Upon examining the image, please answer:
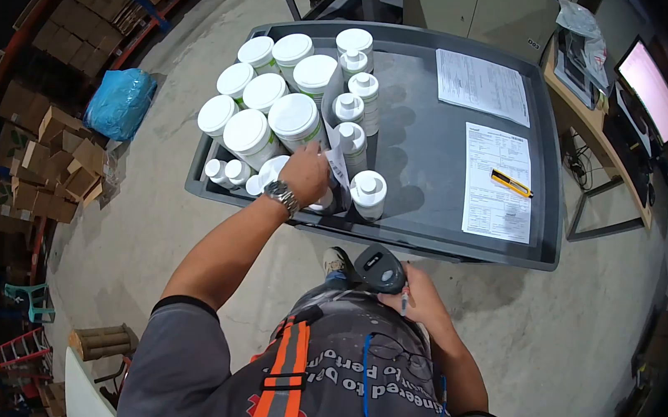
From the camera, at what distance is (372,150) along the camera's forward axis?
2.091 ft

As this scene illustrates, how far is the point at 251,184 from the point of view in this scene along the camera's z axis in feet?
1.84

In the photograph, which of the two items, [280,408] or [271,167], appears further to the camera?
[271,167]

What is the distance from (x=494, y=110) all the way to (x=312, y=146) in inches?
21.79

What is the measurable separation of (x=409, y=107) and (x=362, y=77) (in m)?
0.24

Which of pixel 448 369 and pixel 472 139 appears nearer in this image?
pixel 448 369

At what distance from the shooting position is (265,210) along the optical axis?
0.35 metres

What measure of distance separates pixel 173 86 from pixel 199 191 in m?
2.08

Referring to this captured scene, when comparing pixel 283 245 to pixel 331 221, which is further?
pixel 283 245

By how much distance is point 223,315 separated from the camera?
132.7 cm

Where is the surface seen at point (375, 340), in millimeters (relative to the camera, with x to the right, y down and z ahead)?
(65, 191, 333)

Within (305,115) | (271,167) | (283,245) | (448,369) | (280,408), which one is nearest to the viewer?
(280,408)

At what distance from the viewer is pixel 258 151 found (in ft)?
1.64

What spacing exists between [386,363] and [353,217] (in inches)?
14.36

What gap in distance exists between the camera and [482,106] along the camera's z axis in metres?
0.60

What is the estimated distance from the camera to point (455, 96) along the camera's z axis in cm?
61.6

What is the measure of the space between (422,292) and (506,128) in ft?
1.84

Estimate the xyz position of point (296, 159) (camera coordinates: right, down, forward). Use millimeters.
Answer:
(-63, -84, 427)

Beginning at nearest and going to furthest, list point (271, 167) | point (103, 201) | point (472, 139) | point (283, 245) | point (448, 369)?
1. point (448, 369)
2. point (271, 167)
3. point (472, 139)
4. point (283, 245)
5. point (103, 201)

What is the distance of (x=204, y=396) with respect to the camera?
5.85 inches

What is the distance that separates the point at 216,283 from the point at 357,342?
207 millimetres

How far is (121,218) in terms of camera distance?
63.03 inches

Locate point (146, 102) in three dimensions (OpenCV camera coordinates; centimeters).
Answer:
(-177.0, -104.4, 181.0)
